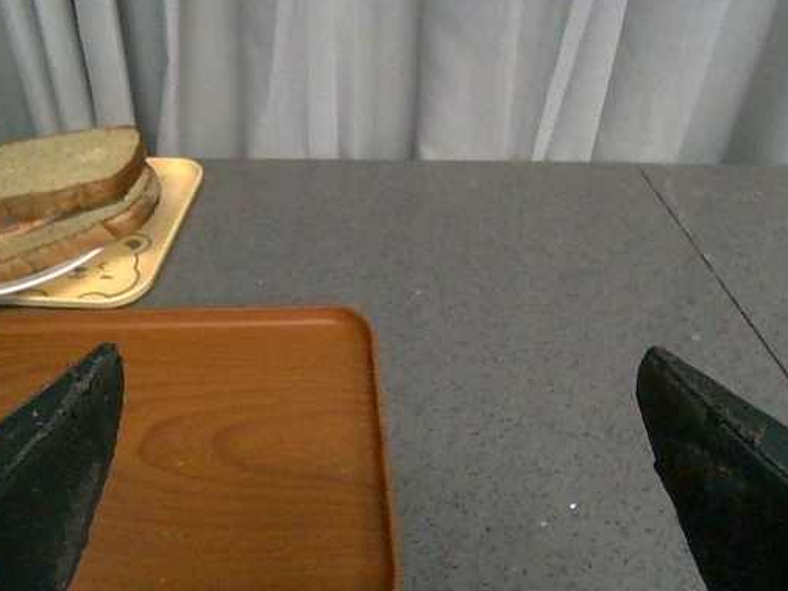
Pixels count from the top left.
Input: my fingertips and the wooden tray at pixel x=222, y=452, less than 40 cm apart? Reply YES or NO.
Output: YES
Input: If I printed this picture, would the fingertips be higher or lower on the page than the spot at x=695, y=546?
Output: higher
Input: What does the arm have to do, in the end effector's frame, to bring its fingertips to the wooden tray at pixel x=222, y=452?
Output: left: 7.2 cm, down: 23.0 cm, forward: 17.2 cm
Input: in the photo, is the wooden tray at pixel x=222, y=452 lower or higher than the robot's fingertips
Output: lower
